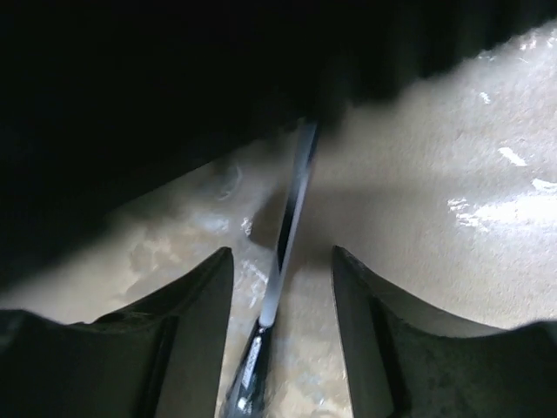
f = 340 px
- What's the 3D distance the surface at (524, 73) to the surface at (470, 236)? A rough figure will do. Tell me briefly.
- The distance is about 2 inches.
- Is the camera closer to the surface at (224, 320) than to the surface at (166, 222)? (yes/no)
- Yes
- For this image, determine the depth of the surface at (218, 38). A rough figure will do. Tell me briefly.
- It's roughly 5 inches from the lens.
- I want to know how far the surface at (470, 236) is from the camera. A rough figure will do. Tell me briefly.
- That's 5 inches.
